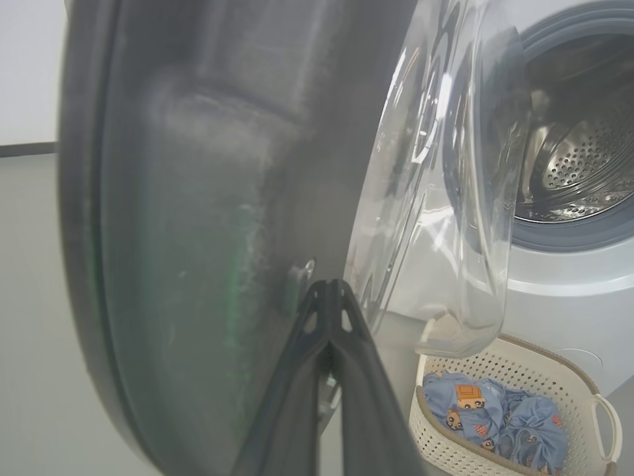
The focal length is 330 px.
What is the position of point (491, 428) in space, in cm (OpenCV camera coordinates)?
(25.6, 28.0, 46.1)

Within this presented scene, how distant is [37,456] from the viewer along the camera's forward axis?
460mm

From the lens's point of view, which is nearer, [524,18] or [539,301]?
[524,18]

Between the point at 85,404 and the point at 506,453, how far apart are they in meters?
0.653

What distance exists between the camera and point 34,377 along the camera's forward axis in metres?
0.550

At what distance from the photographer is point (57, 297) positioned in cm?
68.5

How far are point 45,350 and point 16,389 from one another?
0.073 m

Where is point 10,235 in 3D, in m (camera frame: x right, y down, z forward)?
(-0.767, -0.007, 0.829)

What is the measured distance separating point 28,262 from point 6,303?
0.124 metres

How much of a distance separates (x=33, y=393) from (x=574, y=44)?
2.976 feet

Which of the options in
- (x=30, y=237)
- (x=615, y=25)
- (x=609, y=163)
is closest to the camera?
(x=615, y=25)

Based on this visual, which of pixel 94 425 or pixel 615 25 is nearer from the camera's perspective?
pixel 615 25

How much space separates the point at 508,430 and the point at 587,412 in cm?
12.2

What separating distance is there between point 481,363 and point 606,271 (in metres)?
0.255

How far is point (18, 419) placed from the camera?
498mm

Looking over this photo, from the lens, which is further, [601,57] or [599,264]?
[599,264]

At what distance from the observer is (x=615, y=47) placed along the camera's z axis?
0.331 m

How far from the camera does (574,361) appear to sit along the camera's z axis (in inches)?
21.87

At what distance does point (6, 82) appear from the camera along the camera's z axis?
1.077 meters

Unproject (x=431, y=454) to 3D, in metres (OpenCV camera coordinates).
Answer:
(0.161, 0.305, 0.449)

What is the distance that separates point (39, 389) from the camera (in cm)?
53.5

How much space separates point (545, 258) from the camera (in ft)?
1.632

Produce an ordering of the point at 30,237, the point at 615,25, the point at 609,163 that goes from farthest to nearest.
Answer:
1. the point at 30,237
2. the point at 609,163
3. the point at 615,25
